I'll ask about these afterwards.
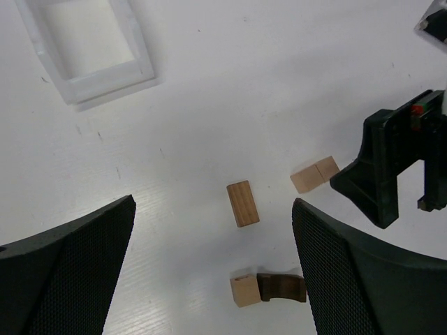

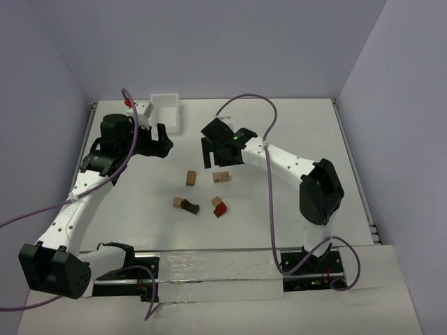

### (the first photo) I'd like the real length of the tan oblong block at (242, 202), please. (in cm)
5.9

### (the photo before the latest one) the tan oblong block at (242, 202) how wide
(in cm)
3.1

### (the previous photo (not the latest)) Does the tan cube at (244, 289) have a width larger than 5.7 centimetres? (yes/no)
no

